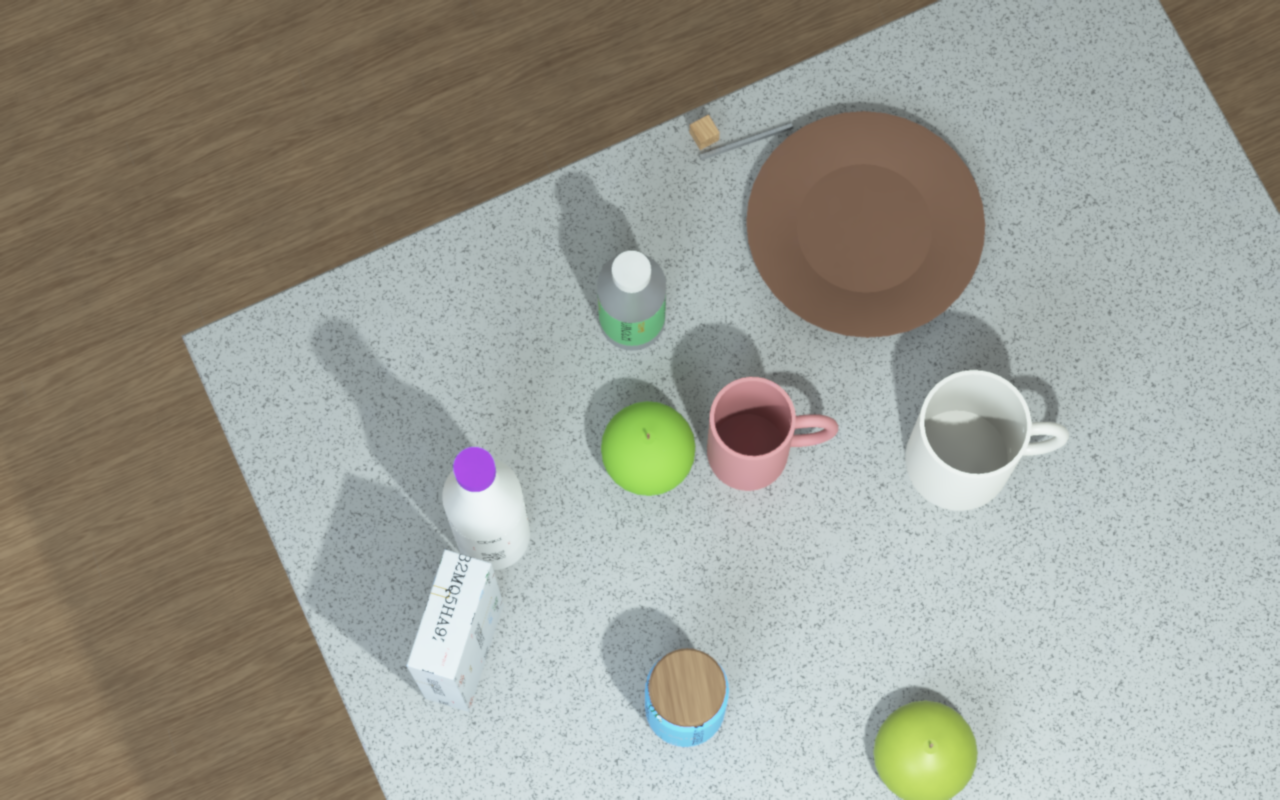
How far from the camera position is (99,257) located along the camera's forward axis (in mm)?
2976

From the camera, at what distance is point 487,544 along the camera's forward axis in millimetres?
1947

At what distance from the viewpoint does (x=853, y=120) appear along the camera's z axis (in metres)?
2.129

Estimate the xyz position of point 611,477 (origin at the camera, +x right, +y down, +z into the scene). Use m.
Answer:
(-0.023, 0.062, 2.032)

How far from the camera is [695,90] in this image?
302.8 centimetres

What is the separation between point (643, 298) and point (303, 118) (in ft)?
3.718

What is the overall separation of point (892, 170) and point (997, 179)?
88 millimetres

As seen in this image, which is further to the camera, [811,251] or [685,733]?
[811,251]

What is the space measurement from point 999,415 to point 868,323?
134mm

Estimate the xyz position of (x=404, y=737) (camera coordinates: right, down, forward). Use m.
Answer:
(-0.186, 0.266, 2.012)

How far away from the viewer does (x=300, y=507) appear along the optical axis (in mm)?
2060

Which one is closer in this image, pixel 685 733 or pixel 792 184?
pixel 685 733

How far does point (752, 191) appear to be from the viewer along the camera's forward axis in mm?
2112

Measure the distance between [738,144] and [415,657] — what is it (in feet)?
1.793

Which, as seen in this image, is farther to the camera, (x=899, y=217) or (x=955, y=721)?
(x=899, y=217)

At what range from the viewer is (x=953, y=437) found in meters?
2.070

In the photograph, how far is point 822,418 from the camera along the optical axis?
1.986m
